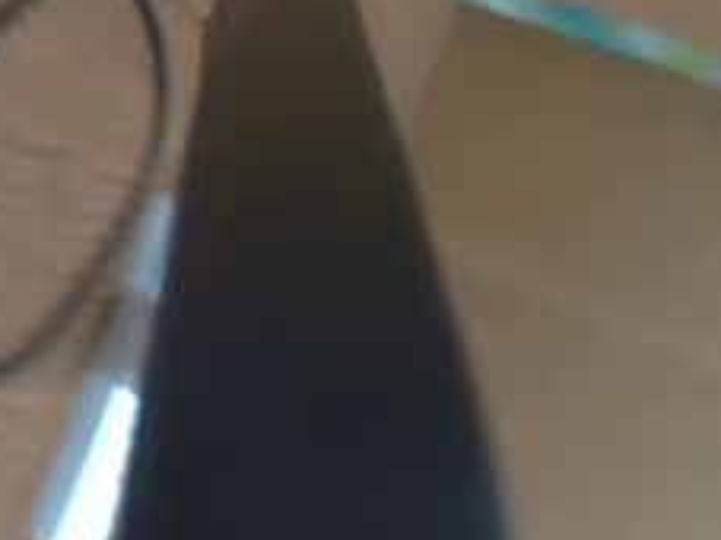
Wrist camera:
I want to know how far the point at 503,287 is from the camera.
roughly 92.4cm
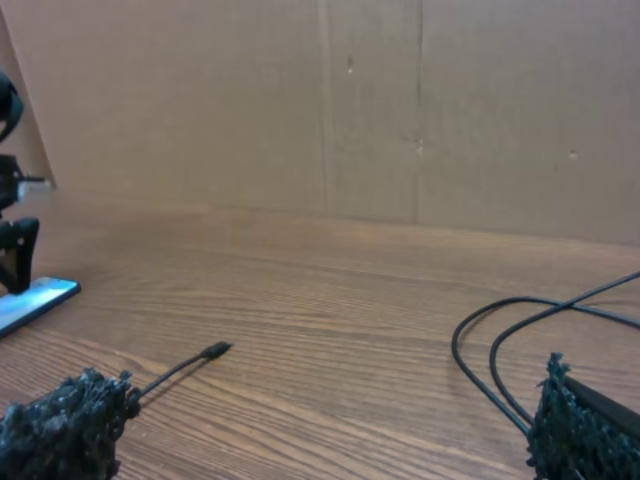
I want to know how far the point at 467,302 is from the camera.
roughly 45.2cm
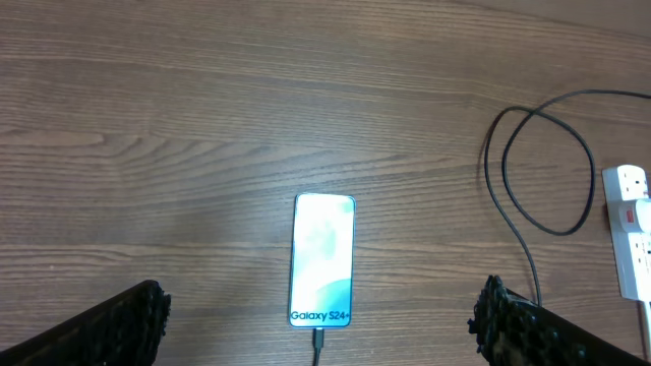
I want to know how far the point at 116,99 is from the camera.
roughly 38.2cm
